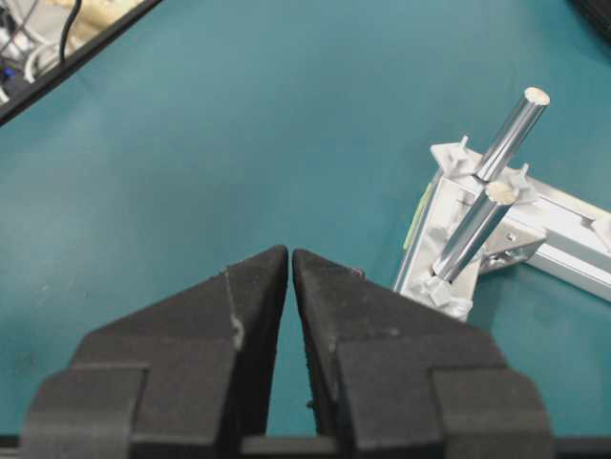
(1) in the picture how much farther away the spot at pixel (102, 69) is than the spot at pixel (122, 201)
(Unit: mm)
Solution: about 55mm
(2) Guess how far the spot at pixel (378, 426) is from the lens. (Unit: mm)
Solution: about 71mm
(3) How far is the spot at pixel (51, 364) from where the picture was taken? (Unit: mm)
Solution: about 238mm
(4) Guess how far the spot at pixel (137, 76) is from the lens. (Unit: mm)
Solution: about 356mm
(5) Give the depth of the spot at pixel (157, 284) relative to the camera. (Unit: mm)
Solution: about 274mm
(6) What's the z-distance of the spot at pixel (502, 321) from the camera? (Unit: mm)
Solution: about 296mm
